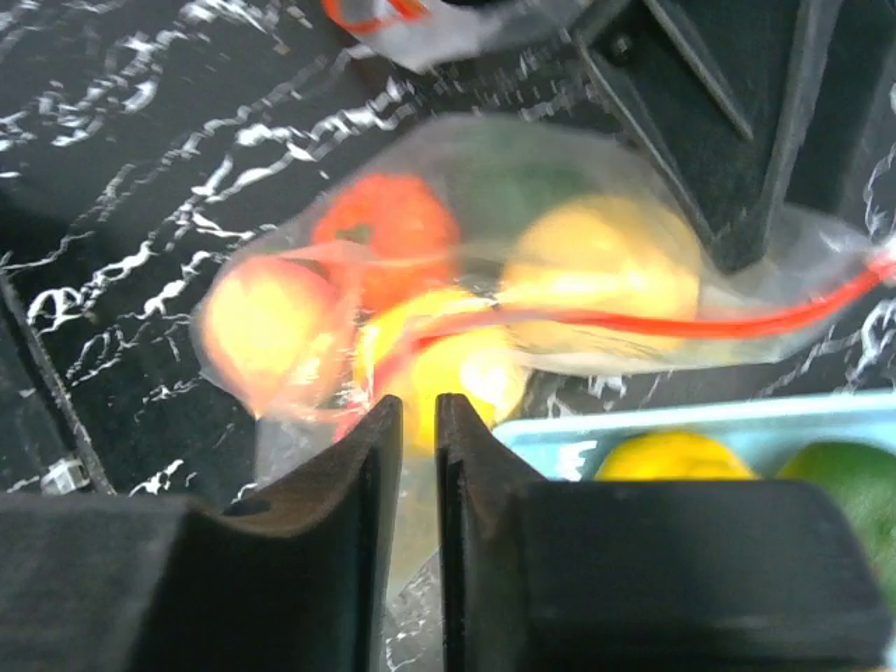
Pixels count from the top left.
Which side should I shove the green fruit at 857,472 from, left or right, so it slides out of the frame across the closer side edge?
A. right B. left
B

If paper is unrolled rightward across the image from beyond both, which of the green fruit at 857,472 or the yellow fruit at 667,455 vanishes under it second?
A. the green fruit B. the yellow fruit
A

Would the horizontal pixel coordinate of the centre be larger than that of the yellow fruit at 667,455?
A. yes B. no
B

